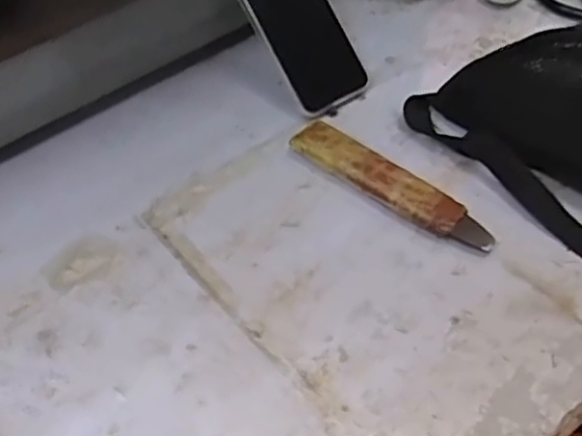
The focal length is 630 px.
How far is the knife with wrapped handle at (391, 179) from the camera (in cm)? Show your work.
Endpoints: (299, 130), (493, 248)
Actual size: about 18.4 cm
Size in pixels = sqrt((493 - 299)^2 + (248 - 130)^2) = 227 px
Distance = focal length * actual size / size in pixels = 630 * 18.4 / 227 = 51.1 cm
